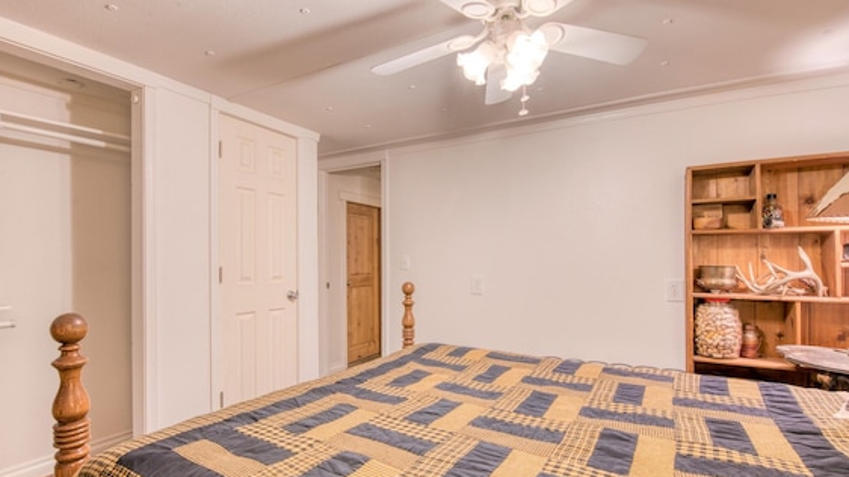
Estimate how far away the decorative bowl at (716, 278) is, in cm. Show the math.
Opposite edges: (695, 279), (737, 279)
Actual span ~ 24.7 cm
Apparent span = 737 - 695 = 42 px
Focal length ~ 430 px
Distance from the camera = focal length * actual span / apparent span = 430 * 24.7 / 42 = 252.9 cm
